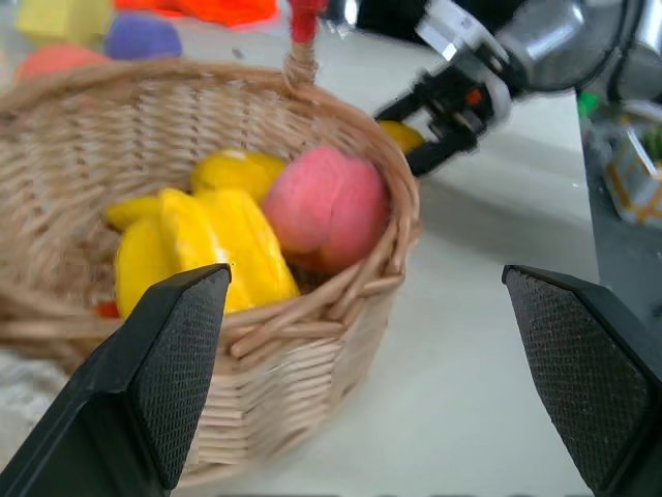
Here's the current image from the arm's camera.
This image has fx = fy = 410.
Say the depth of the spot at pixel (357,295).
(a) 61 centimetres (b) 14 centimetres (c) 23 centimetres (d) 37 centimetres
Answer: (b) 14 centimetres
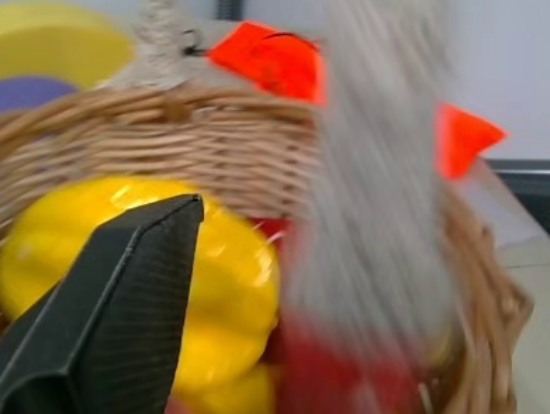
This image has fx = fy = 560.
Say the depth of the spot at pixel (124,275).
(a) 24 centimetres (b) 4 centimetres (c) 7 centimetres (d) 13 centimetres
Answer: (c) 7 centimetres
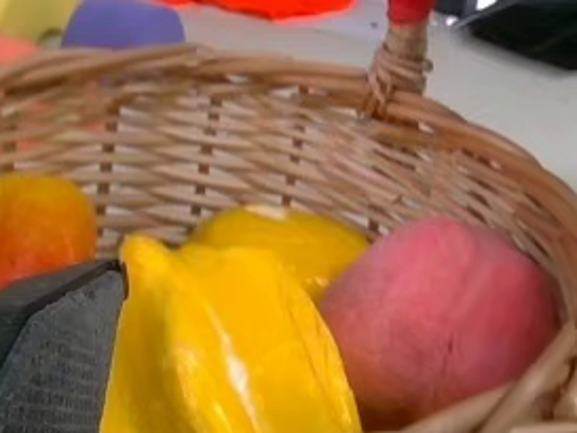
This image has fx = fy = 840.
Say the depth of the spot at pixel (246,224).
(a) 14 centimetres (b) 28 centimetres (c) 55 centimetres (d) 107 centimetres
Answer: (b) 28 centimetres
